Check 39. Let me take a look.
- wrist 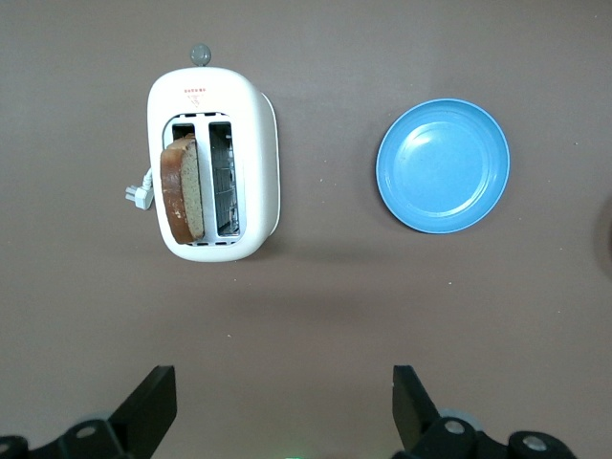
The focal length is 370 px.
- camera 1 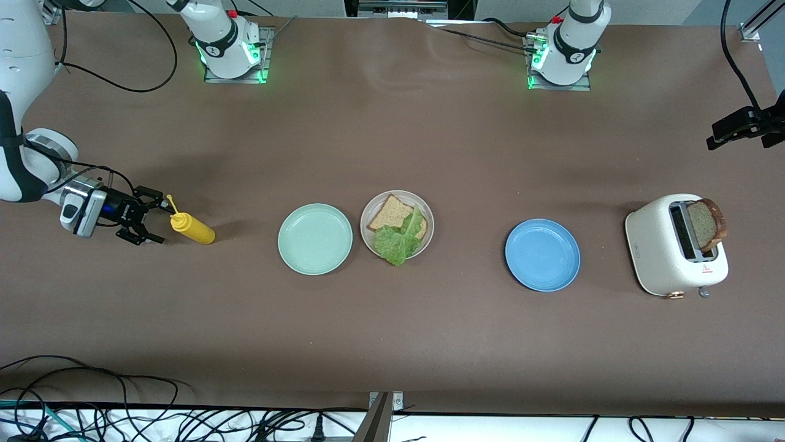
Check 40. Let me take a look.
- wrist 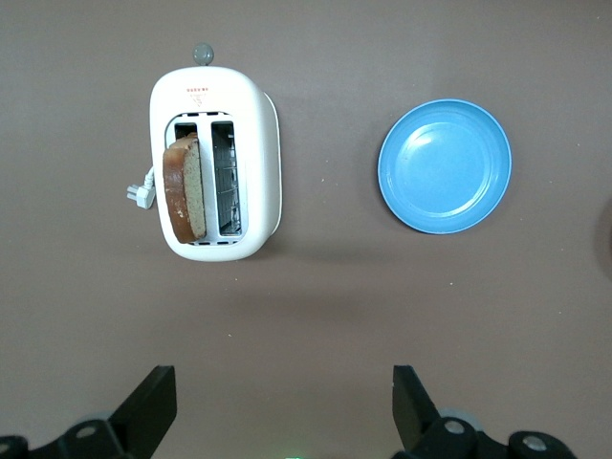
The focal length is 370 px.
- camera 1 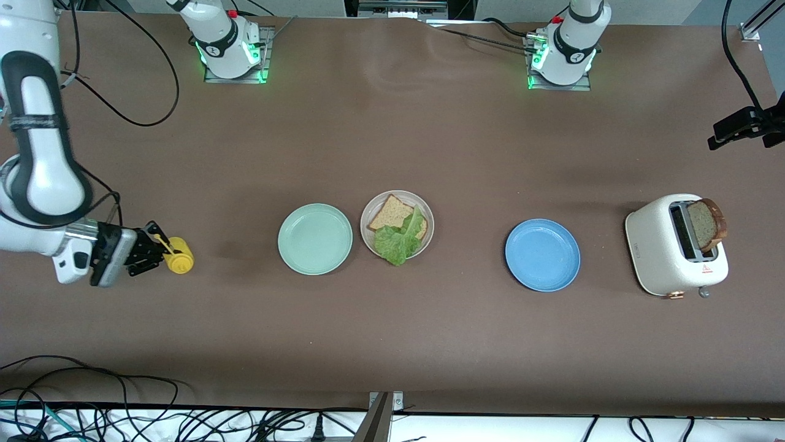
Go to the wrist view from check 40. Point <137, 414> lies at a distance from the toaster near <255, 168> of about thirteen inches.
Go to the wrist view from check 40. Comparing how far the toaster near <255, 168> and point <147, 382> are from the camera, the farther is the toaster near <255, 168>.
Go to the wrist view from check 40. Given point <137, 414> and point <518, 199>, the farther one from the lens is point <518, 199>.
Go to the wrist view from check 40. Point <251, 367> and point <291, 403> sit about four inches from each other.
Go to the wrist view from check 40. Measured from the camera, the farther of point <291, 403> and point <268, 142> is point <291, 403>.
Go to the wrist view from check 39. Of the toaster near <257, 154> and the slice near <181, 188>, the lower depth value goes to the slice.
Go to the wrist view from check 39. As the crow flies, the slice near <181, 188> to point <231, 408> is eighteen inches.
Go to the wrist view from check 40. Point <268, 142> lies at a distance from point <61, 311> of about nineteen inches.
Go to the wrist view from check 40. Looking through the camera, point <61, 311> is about twenty-five inches away.
